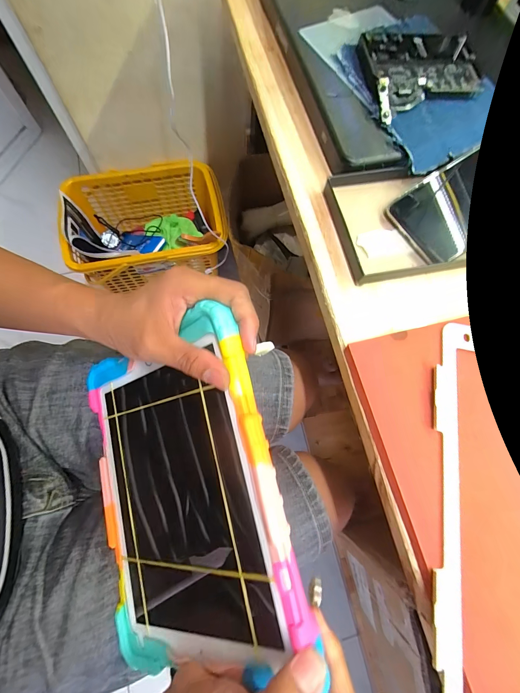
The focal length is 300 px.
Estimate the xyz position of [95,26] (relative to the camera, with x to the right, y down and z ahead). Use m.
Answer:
(-0.255, -0.495, 0.462)

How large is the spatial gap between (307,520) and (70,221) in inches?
29.98

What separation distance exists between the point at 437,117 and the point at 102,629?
530 mm

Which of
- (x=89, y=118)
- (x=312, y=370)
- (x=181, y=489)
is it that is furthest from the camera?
(x=312, y=370)

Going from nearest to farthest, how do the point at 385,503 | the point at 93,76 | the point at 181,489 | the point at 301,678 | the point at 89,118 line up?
1. the point at 301,678
2. the point at 385,503
3. the point at 181,489
4. the point at 93,76
5. the point at 89,118

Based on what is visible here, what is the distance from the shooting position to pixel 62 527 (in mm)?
308

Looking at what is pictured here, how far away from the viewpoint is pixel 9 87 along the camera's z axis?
102.4cm

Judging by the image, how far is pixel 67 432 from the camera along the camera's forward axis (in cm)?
31.1

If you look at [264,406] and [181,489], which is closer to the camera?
[264,406]

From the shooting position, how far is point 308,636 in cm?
17.3

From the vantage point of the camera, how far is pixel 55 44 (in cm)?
46.6

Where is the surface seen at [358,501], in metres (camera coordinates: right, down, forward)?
(0.220, 0.348, 0.669)

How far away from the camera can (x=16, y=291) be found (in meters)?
0.241

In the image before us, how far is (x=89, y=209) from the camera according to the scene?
2.487 feet

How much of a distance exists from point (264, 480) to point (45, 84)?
2.557 feet

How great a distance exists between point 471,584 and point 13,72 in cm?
163.7

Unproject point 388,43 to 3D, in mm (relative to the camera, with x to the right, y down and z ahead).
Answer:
(114, -268, 264)

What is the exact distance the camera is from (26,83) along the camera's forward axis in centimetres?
101.9

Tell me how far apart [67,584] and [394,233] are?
16.59 inches

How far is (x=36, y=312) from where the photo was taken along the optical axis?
9.41 inches

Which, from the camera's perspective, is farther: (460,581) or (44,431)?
(44,431)

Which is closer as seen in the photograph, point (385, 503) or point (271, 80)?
point (385, 503)

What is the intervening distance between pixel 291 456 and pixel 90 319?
0.236 metres
